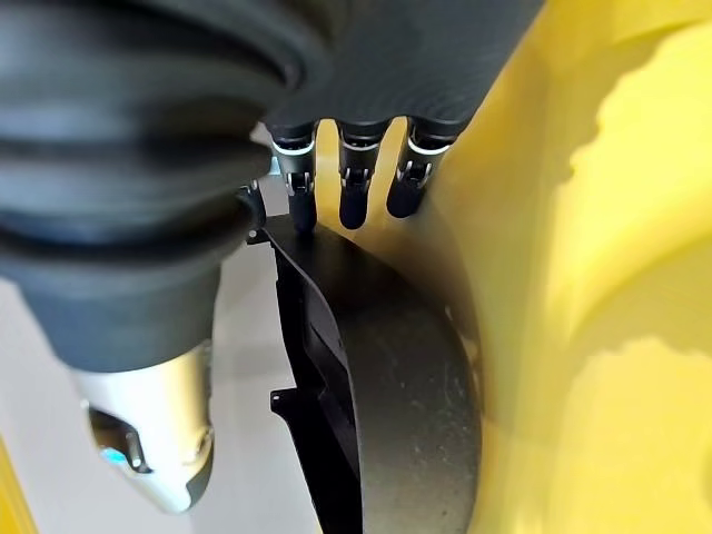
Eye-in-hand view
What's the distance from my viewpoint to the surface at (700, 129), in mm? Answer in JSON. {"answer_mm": 80}
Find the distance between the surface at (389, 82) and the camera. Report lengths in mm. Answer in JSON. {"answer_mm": 72}
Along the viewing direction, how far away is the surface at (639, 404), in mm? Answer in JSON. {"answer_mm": 101}
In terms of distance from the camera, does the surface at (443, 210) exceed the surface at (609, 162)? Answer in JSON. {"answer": true}
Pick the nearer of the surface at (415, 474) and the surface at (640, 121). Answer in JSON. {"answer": "surface at (640, 121)"}
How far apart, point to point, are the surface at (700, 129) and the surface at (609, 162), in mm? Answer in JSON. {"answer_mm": 19}
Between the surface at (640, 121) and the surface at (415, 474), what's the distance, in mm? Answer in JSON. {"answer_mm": 113}
